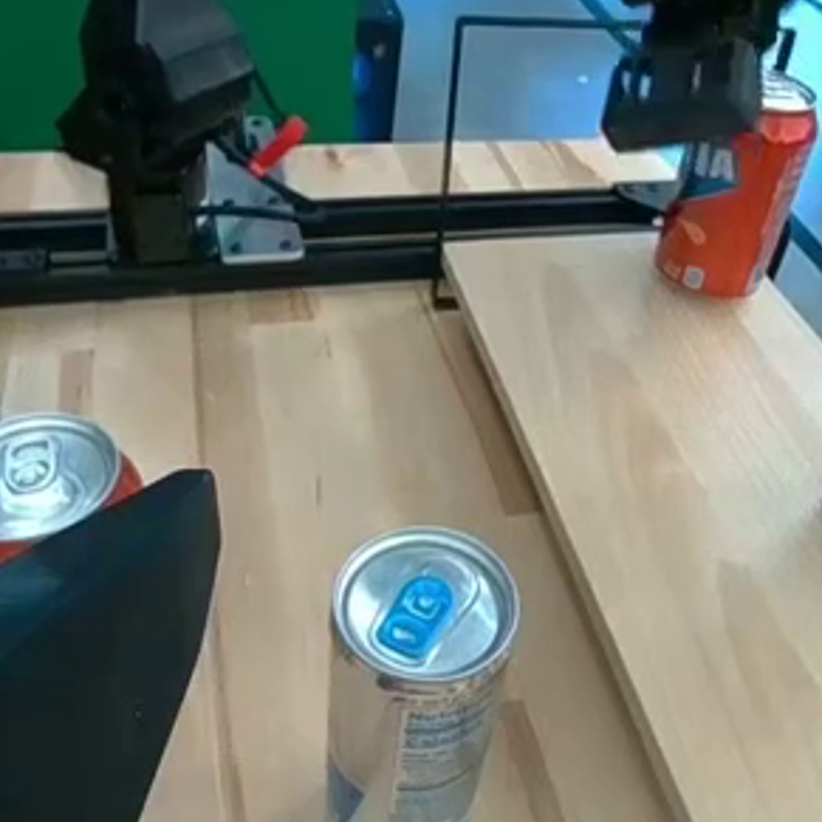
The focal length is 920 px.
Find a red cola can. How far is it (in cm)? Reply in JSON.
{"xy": [744, 173], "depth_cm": 48.7}
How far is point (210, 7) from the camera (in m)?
0.477
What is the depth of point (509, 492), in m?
0.471
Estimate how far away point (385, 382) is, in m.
0.524
